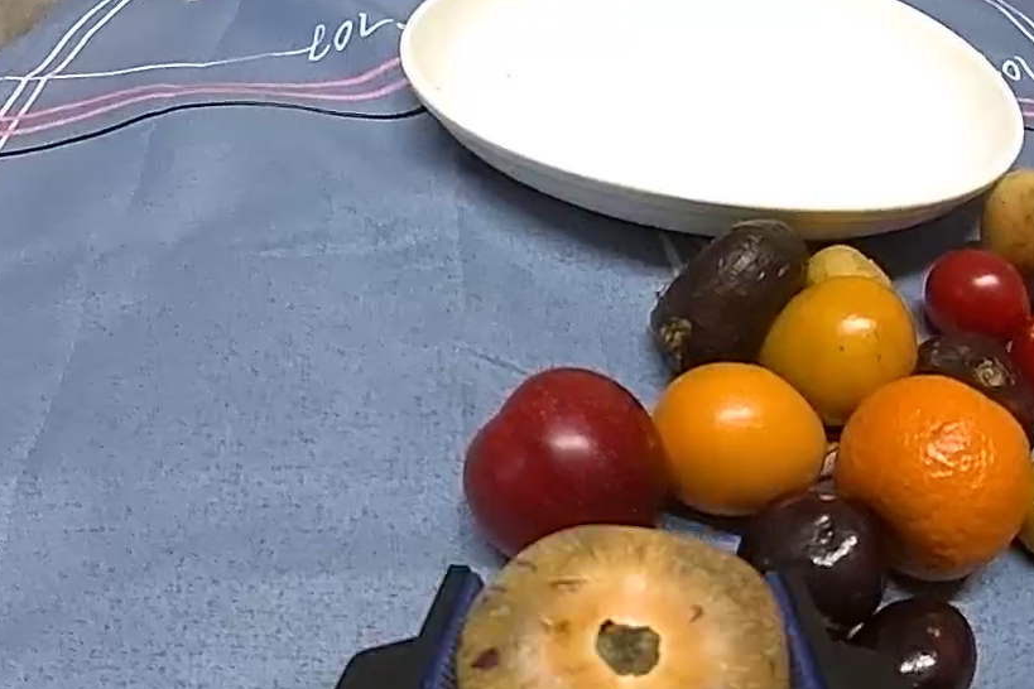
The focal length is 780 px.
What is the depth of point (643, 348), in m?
0.214
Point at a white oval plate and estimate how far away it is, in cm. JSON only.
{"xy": [643, 82], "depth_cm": 31.6}
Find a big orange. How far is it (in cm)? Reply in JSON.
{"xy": [937, 458], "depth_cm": 14.4}
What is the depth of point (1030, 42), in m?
0.414
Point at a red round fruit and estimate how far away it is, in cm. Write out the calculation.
Location: (572, 453)
Opposite edges: (463, 475), (657, 435)
Size in pixels = √((657 − 463)² + (475 − 435)²) = 198 px
Actual size ≈ 3.9 cm
Distance from the camera = focal length × actual size / size in pixels = 780 × 3.9 / 198 = 15.4 cm
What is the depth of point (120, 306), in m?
0.212
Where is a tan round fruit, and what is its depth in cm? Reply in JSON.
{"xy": [621, 664], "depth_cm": 9.3}
